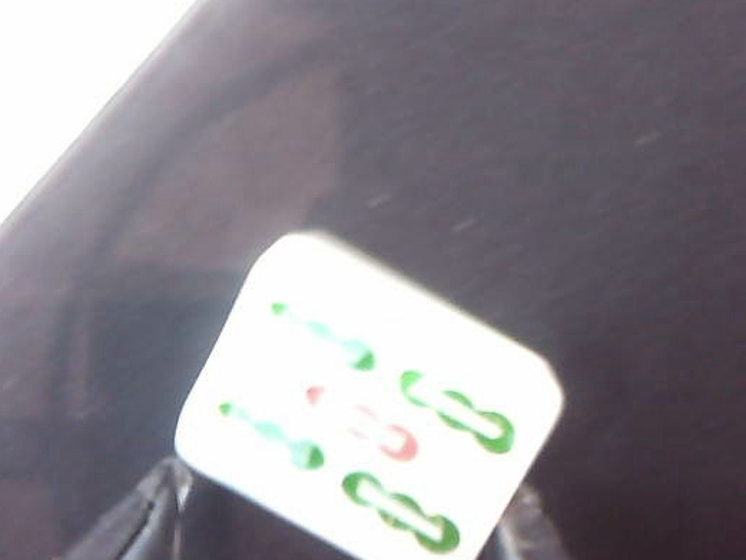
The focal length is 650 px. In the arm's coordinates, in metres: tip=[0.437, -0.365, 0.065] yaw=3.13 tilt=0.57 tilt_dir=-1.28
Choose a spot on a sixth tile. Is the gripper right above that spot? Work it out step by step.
Sixth tile: pixel (368, 401)
Going straight down, the gripper lands at: (329, 494)
Gap right in the image ≈ 0.007 m
Gap up in the image ≈ 0.016 m
Image right, in the arm's axes = (cos(yaw), sin(yaw)) = (cos(3.13), sin(3.13)) = (-1.000, 0.012)
Image up, in the arm's axes = (-sin(yaw), cos(yaw)) = (-0.012, -1.000)
Move = gap right × image right + gap up × image up = 0.007 × (-1.000, 0.012) + 0.016 × (-0.012, -1.000) = (-0.007, -0.016) m
Target = tip + move = (0.437, -0.365) + (-0.007, -0.016) = (0.430, -0.381) m
Length of the move = √((-0.007)² + (-0.016)²) = 0.017 m
Lined up (within 0.02 m)? 0.017 < 0.02, so yes
